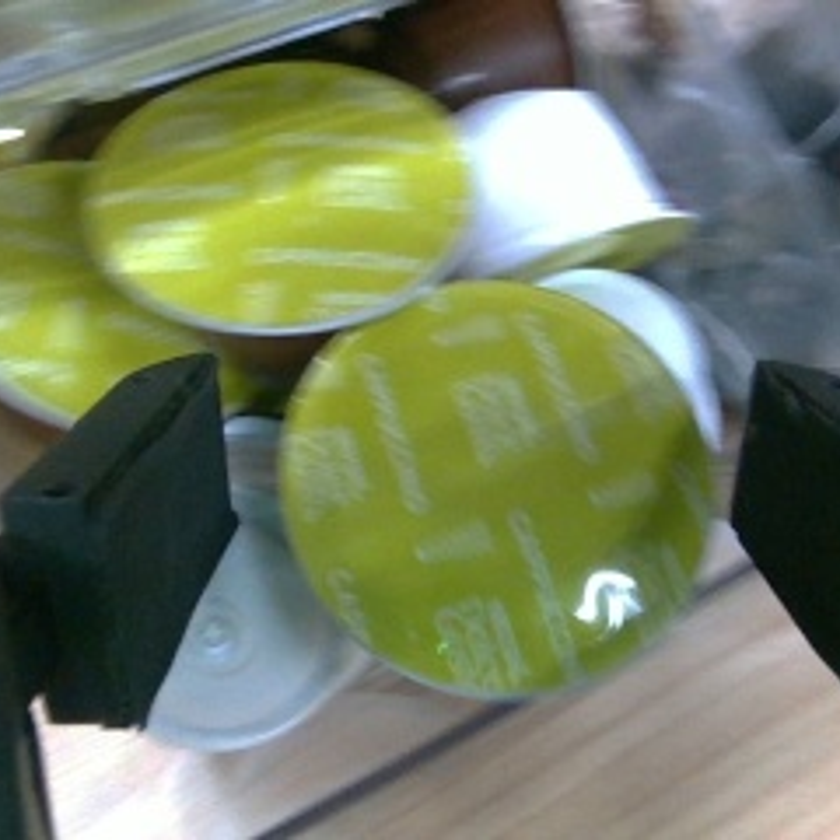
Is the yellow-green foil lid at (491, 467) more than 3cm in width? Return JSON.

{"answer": true}

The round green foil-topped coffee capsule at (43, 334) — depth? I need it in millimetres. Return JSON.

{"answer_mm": 111}

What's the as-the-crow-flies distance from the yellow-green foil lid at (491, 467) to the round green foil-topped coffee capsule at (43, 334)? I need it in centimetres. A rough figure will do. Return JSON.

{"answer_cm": 7}

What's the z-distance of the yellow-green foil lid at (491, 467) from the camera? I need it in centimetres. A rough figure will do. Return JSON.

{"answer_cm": 9}

